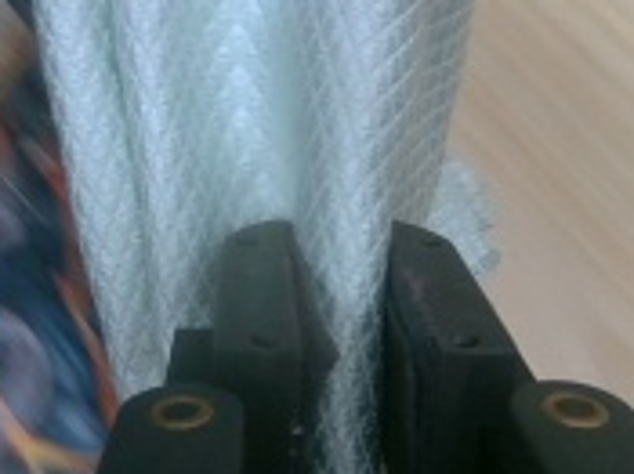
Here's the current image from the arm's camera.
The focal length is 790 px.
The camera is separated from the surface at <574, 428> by 68 millimeters.
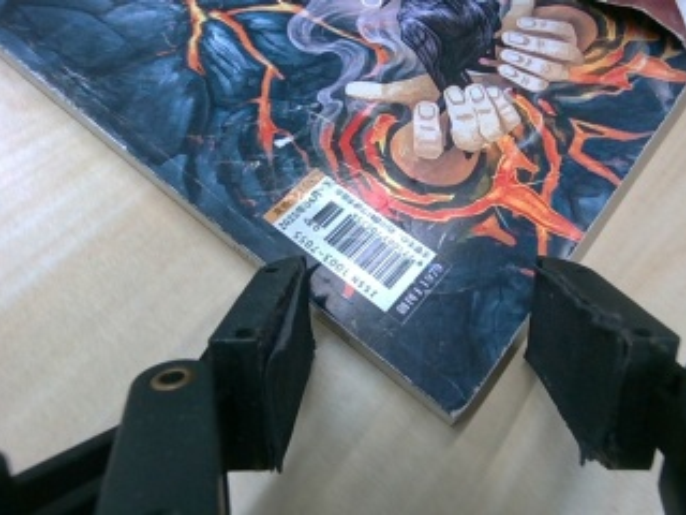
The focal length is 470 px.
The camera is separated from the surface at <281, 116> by 133 millimeters.
